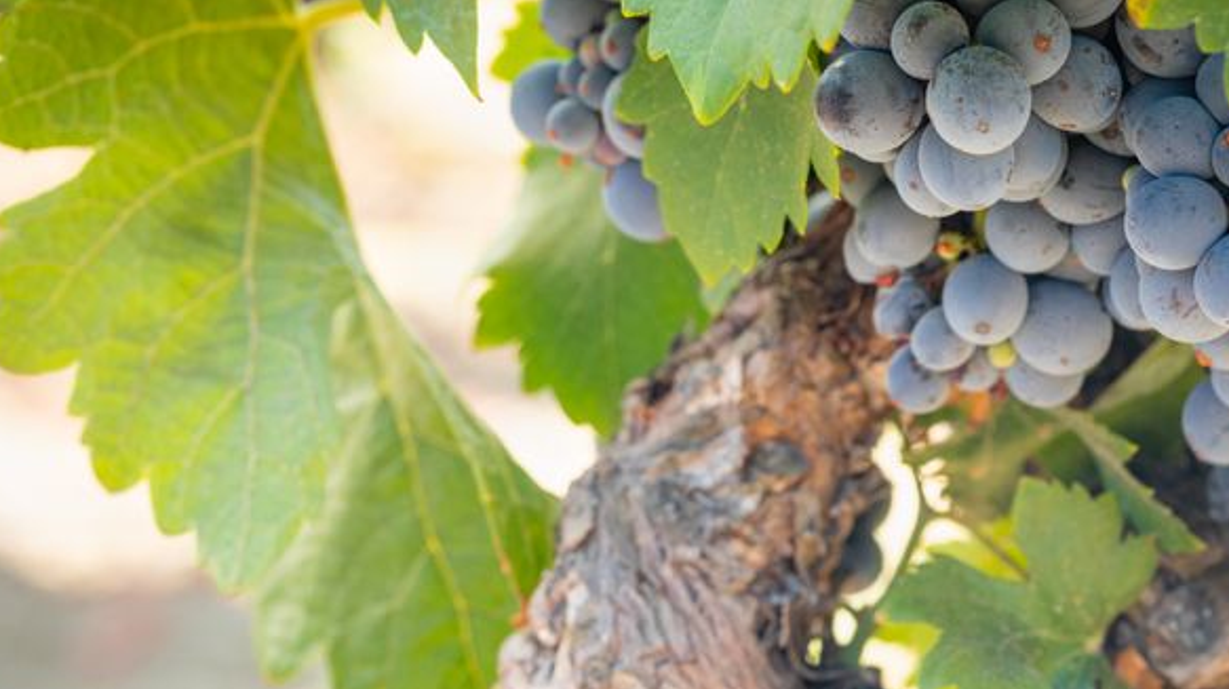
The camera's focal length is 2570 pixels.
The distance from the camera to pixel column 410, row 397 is 46 centimeters.
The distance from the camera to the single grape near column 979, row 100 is 31 centimeters.
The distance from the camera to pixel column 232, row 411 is 42 centimeters.
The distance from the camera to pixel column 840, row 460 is 42 centimeters.
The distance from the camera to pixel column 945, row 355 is 36 centimeters.
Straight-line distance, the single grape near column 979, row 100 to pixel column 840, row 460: 12 centimeters.
